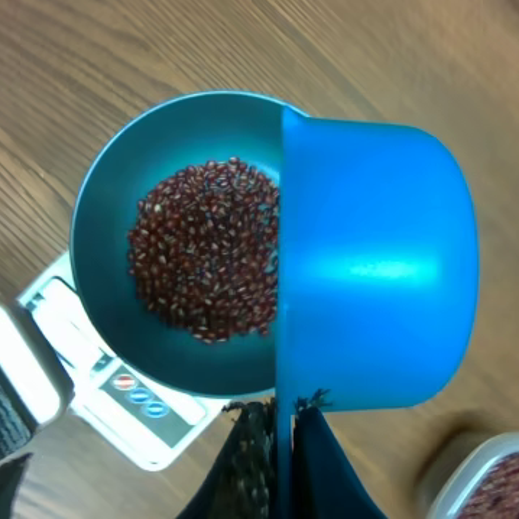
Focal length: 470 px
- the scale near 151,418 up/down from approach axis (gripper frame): 17 centimeters down
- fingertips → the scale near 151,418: 26 centimeters
